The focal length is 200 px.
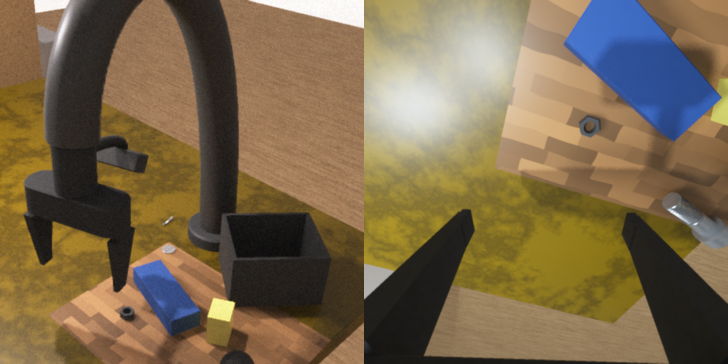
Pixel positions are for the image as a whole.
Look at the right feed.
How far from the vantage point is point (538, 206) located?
0.228 metres

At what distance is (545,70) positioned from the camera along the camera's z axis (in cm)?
16.2

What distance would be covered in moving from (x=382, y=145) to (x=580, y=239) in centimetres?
23.6

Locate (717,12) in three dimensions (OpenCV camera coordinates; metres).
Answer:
(0.121, -0.120, 0.142)

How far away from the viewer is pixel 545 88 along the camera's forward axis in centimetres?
16.8

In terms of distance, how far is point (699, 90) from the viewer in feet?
0.468

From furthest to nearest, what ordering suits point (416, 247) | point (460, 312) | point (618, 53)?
point (460, 312)
point (416, 247)
point (618, 53)

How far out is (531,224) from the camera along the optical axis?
24.1 cm

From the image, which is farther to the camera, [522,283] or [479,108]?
[522,283]

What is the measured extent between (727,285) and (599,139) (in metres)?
2.154

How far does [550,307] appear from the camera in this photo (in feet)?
1.076

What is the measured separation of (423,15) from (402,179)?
5.95 inches

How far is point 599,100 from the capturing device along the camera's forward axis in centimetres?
17.1

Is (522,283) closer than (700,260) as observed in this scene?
Yes

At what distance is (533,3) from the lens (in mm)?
141

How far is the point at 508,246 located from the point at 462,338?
256.7cm

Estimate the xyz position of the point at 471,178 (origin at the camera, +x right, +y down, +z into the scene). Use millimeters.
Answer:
(-79, -4, 212)

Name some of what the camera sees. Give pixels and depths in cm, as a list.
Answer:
- block [642,65]: 13.6 cm
- nut [589,132]: 18.0 cm
- bolt [697,221]: 20.3 cm
